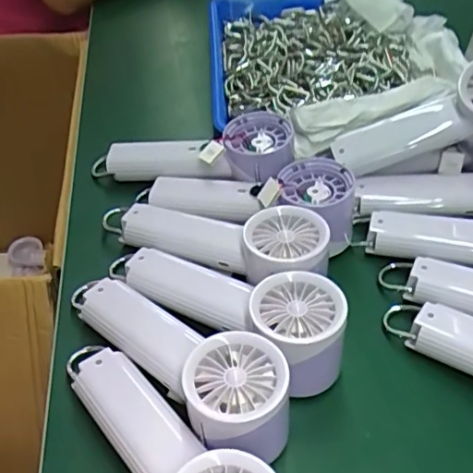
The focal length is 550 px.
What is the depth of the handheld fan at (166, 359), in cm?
38.1
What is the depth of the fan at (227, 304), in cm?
40.5
